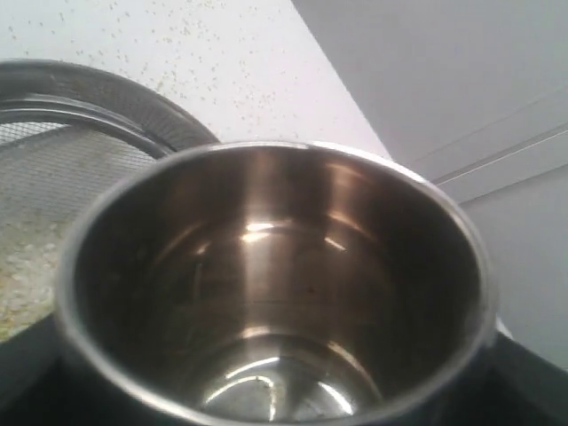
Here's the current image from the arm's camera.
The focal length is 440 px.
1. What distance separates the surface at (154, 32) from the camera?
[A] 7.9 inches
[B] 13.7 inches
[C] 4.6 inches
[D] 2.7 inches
B
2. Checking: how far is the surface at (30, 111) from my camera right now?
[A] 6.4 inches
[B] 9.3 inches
B
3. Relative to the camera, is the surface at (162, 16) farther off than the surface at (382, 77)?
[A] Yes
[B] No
B
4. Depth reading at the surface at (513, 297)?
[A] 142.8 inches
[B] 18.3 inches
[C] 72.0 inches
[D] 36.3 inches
D
